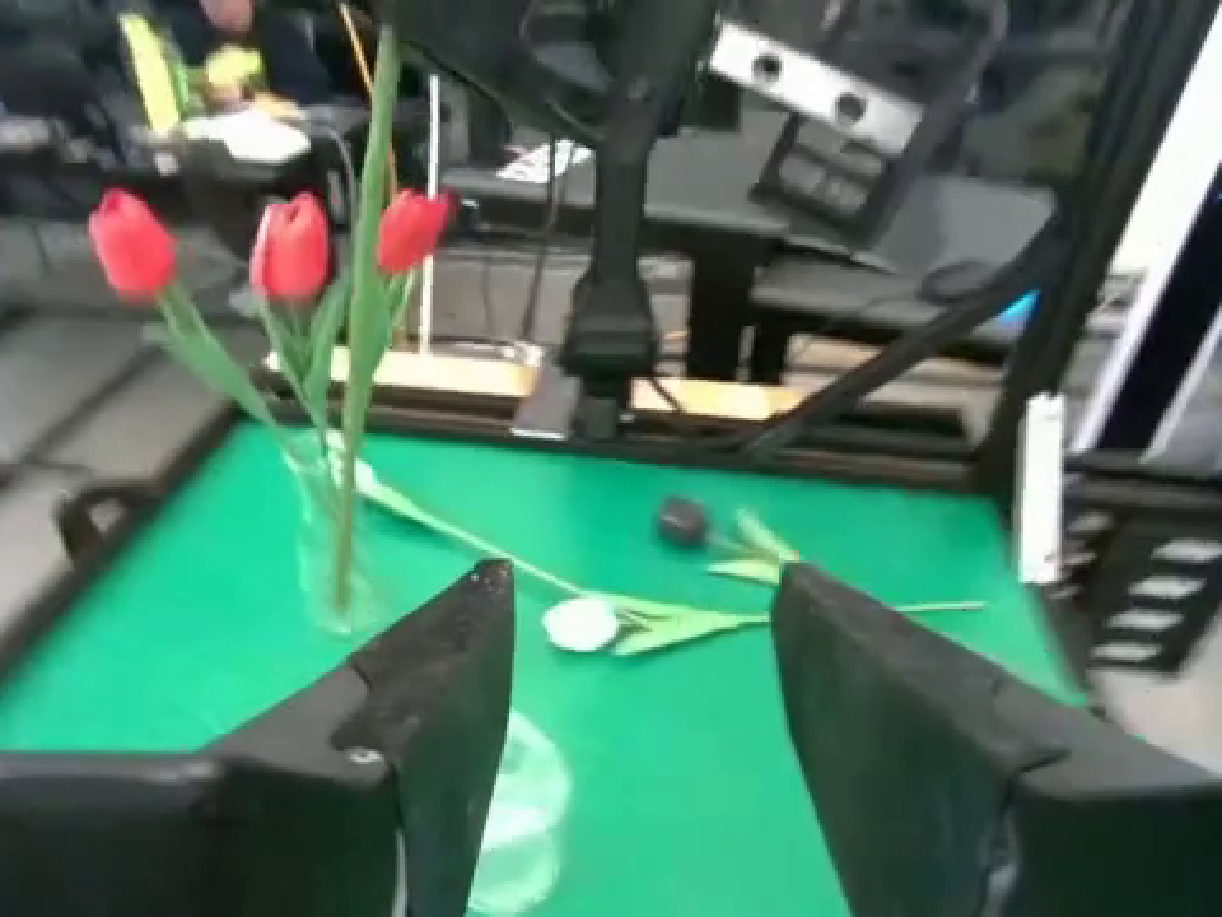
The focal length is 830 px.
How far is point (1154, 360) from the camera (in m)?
1.832
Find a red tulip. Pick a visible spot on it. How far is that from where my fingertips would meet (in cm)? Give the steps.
Where the fingertips would meet: pixel (639, 611), depth ≈ 11.0 cm
Red tulip: pixel (133, 243), depth ≈ 37.9 cm
Ahead = object depth − fingertip depth = 37.9 − 11.0 = 26.9 cm
Right of the fingertips ≈ -20.8 cm
Down from the fingertips ≈ -12.3 cm
Total distance = √(ahead² + right² + down²) = √(26.9² + (-20.8)² + (-12.3)²) = 36.2 cm
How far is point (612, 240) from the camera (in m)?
0.672
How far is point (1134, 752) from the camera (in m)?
0.060
